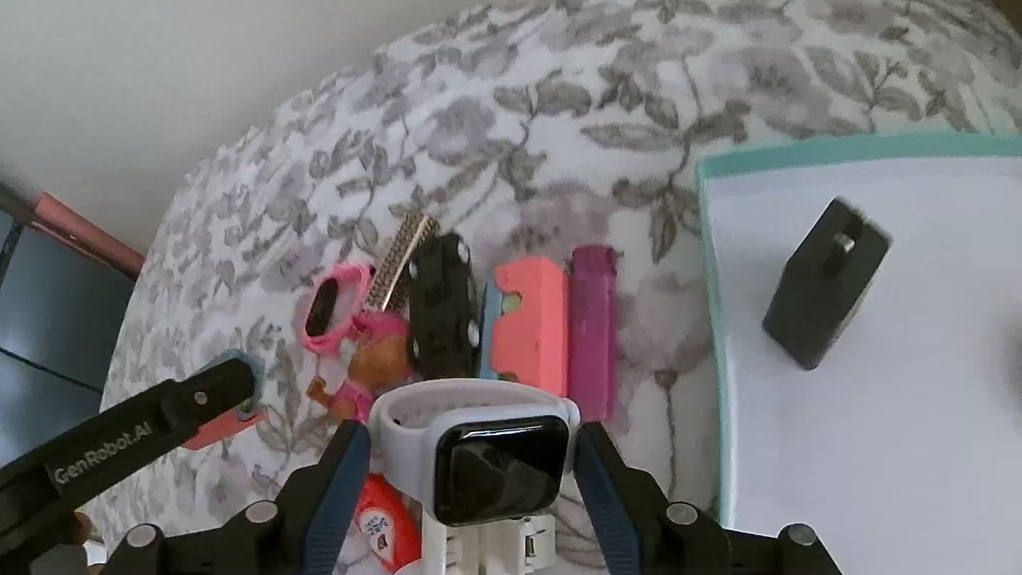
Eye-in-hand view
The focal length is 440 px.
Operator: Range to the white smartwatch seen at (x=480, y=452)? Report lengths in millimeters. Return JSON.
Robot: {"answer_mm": 101}
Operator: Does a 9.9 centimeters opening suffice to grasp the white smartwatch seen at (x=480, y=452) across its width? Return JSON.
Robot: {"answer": true}
